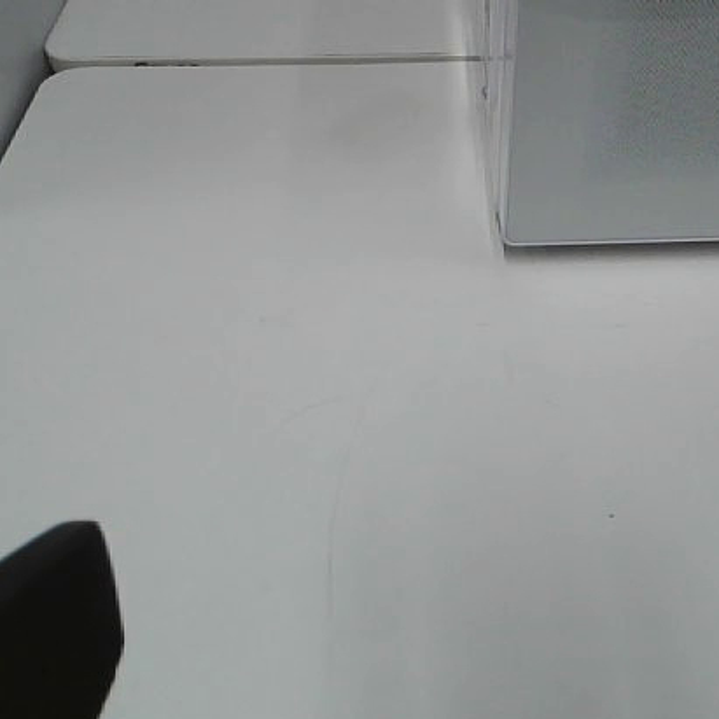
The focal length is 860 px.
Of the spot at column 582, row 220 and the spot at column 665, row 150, the spot at column 582, row 220 is lower.
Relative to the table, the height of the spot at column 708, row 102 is 10.5 centimetres.
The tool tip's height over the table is 25.2 centimetres.
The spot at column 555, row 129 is 9.5 centimetres above the table.
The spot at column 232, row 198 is 0.0 centimetres above the table.
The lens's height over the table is 36.5 centimetres.
